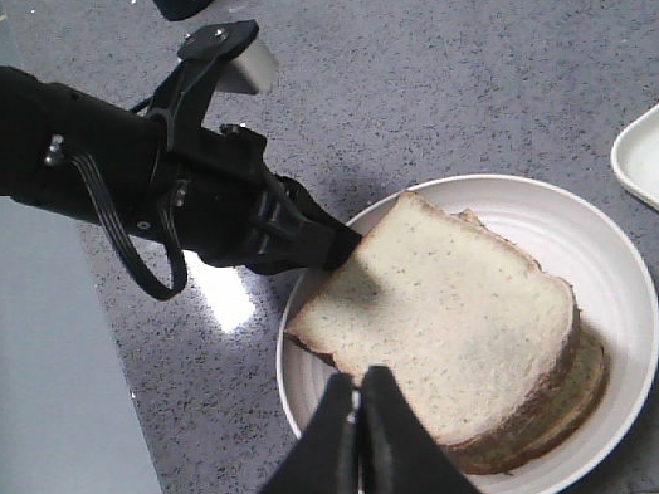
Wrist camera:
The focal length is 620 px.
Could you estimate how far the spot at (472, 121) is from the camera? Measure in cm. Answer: Somewhere near 44.3 cm.
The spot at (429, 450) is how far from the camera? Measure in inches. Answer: Roughly 3.2 in.
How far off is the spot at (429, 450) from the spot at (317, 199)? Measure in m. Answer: My estimate is 0.376 m.
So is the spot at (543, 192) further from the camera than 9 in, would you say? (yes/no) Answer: Yes
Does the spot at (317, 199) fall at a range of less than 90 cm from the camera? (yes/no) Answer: Yes
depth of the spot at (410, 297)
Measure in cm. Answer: Around 31.6 cm.
